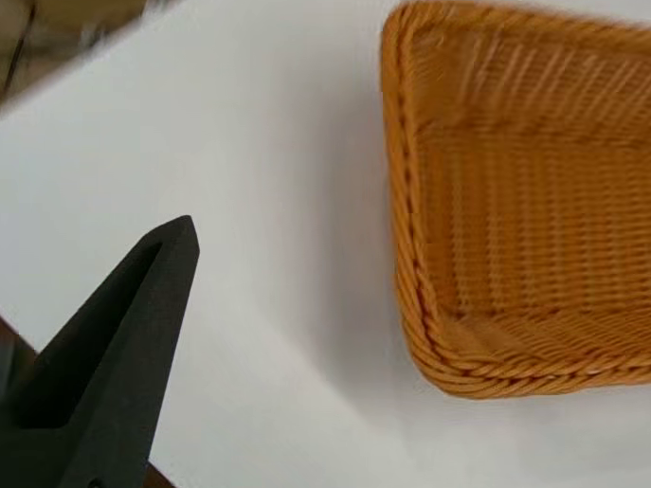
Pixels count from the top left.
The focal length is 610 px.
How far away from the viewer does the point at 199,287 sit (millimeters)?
325 mm from the camera.
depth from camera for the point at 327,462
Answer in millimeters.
It's 321 mm away.
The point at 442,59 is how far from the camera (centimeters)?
31.8 cm, roughly.
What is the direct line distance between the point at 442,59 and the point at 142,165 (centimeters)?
Around 16.6 cm.
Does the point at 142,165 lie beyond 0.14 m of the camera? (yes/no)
yes
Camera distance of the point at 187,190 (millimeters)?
334 mm or so.
